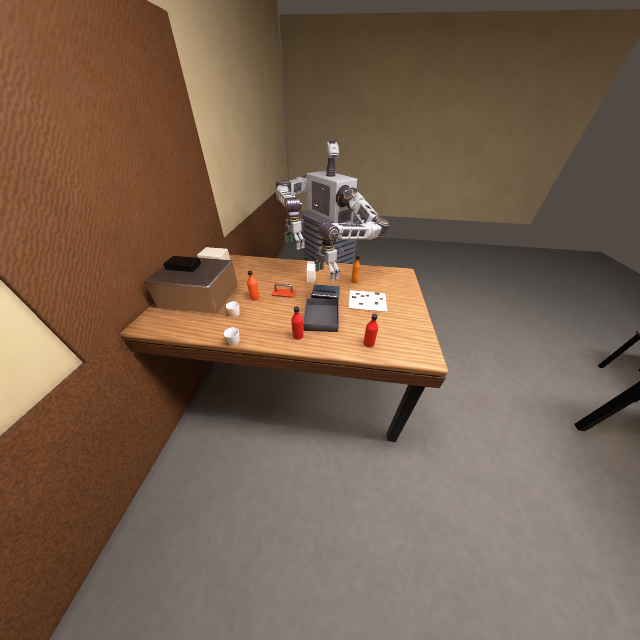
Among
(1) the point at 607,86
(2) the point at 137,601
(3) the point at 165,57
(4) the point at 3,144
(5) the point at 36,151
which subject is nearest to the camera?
(4) the point at 3,144

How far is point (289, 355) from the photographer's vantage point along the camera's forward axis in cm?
110.7

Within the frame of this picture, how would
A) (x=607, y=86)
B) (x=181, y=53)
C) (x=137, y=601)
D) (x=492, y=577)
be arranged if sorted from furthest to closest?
(x=607, y=86) > (x=181, y=53) > (x=492, y=577) > (x=137, y=601)

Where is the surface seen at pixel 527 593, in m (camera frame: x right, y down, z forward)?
(0.978, 1.289, 1.117)

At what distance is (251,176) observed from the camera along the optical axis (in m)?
2.55

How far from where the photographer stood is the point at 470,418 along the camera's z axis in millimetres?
1764

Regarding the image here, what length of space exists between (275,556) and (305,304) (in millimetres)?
1306

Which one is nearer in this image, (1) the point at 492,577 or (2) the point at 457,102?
(1) the point at 492,577

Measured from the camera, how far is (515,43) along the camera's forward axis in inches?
139.19

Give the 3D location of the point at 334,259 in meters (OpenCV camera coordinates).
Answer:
(0.072, -0.299, 1.171)

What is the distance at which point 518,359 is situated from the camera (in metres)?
2.21

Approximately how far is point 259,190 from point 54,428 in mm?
2723

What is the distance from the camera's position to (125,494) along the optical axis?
1.31 metres

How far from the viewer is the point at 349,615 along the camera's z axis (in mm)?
1059

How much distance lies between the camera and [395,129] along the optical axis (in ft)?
14.26

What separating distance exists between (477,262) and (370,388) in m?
3.04

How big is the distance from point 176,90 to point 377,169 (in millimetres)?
4286

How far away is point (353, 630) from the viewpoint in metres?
1.03

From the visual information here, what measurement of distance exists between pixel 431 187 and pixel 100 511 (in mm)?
6193

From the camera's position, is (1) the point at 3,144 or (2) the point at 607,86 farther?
(2) the point at 607,86

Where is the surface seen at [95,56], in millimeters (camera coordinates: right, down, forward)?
(-905, -1062, 955)

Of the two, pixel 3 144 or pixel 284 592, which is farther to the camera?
pixel 284 592

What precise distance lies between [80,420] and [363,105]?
5.58 meters
